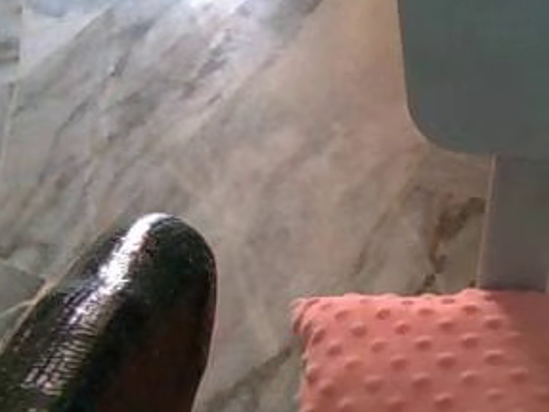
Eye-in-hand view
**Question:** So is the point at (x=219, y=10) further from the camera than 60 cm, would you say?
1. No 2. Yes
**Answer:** 2.

